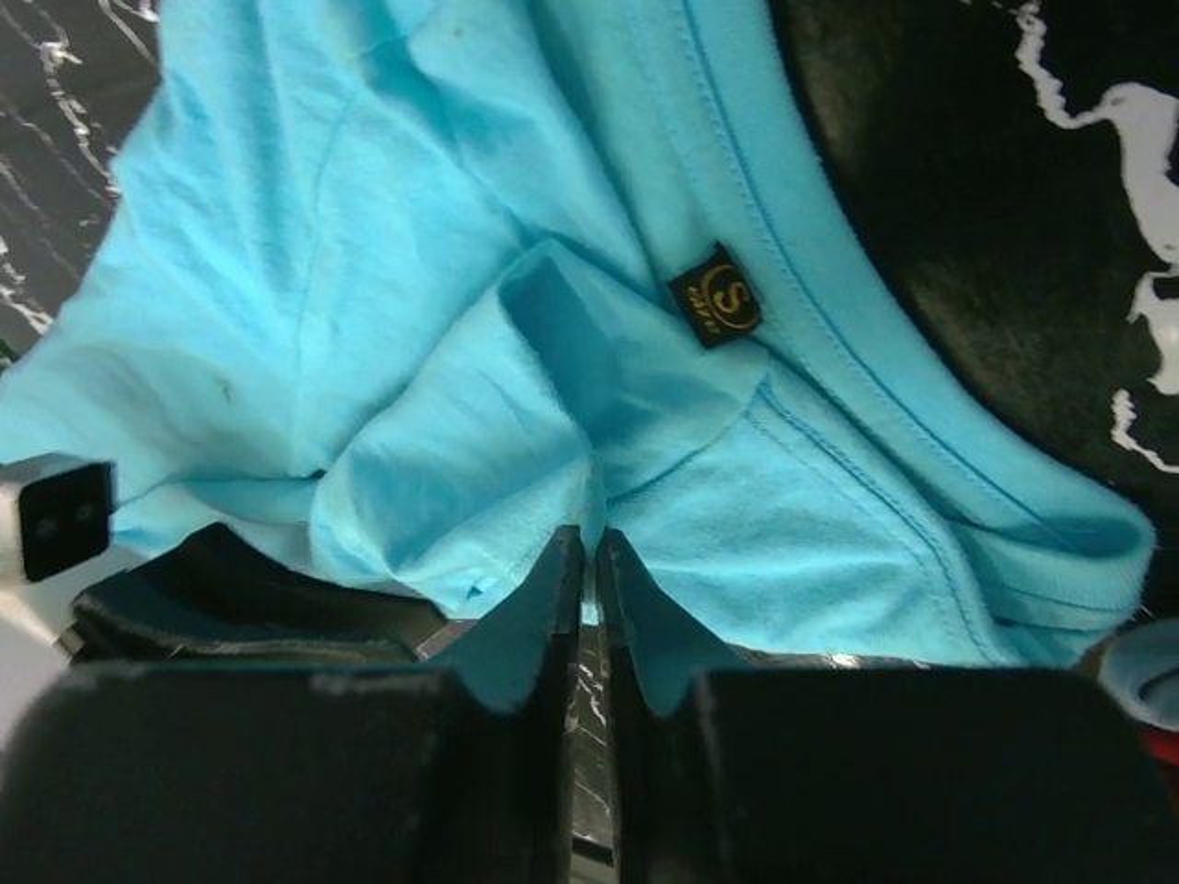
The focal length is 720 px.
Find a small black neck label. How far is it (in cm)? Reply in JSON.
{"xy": [713, 295], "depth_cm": 13.6}
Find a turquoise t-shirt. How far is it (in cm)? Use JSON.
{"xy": [374, 332], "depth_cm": 19.3}
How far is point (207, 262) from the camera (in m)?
0.200
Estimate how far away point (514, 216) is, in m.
0.147
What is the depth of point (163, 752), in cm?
3.2
